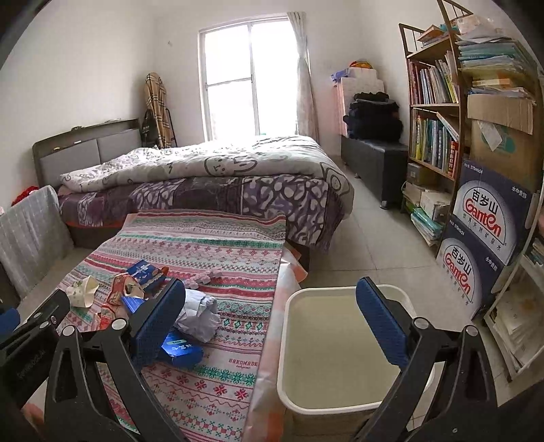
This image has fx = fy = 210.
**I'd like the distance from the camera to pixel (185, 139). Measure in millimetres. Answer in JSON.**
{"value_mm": 2701}

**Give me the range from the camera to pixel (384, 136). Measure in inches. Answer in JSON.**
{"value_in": 60.9}

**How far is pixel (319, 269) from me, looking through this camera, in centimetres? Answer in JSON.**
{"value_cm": 81.0}

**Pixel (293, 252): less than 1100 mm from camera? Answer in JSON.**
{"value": true}

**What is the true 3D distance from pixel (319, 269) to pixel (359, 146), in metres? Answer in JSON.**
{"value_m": 1.251}

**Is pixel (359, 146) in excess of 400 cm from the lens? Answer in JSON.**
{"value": false}

